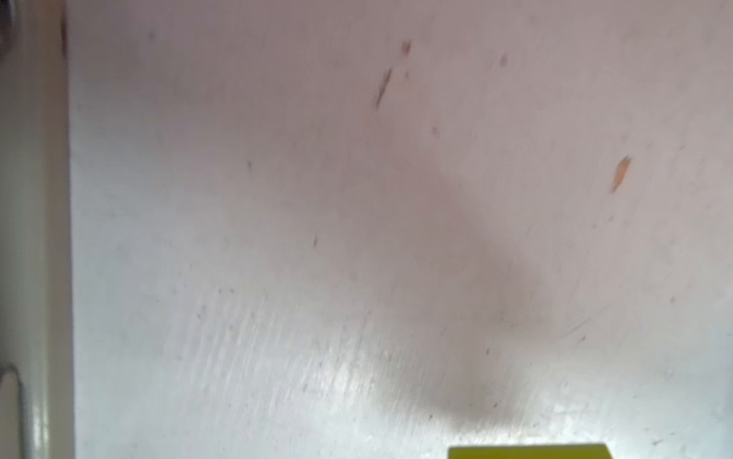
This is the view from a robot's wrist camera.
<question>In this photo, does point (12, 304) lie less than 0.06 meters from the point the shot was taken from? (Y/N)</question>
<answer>N.</answer>
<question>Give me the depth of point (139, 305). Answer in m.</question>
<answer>0.150 meters.</answer>
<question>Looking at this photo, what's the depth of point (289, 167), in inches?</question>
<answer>5.5 inches.</answer>
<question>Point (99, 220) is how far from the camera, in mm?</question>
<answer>150 millimeters.</answer>
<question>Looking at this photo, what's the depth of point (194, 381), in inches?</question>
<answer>5.9 inches.</answer>
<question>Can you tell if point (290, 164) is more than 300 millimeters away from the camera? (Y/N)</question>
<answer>N.</answer>
